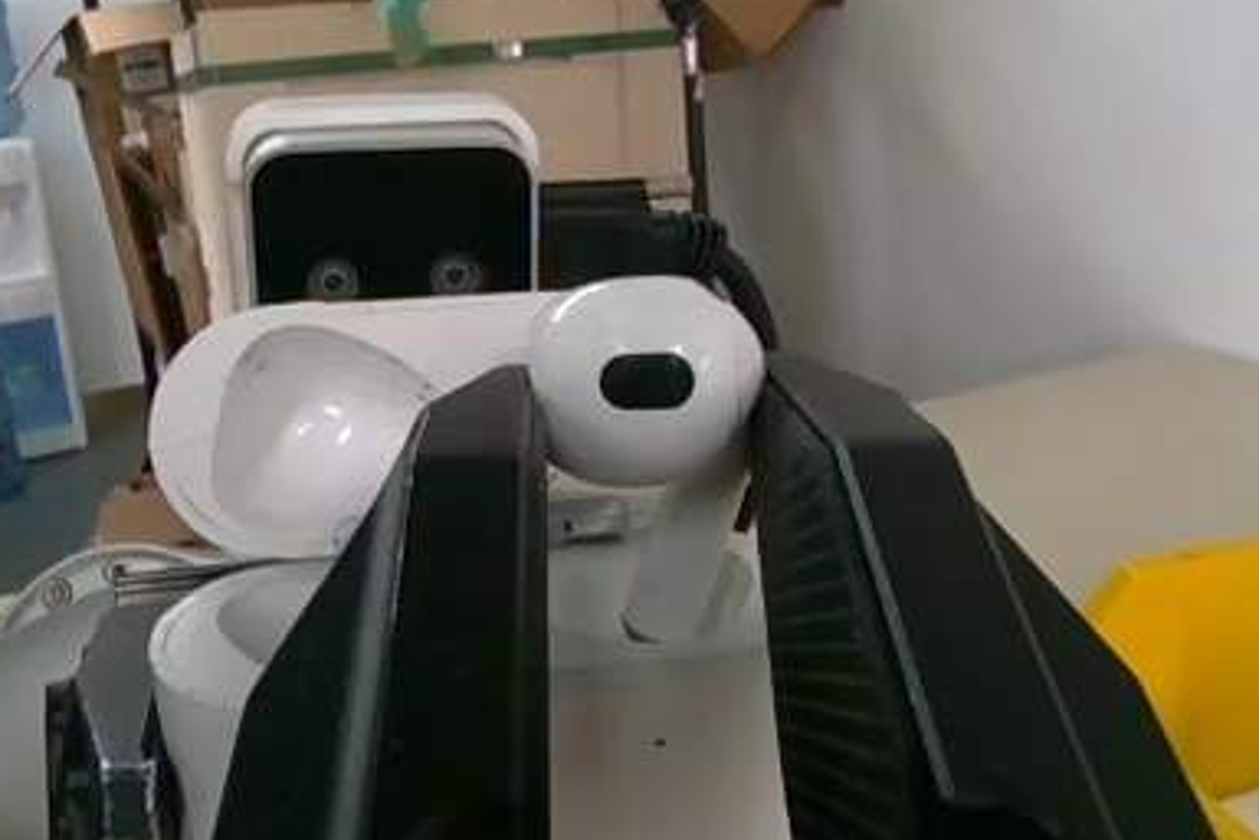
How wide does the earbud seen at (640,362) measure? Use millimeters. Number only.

17

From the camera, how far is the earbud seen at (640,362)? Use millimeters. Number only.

95

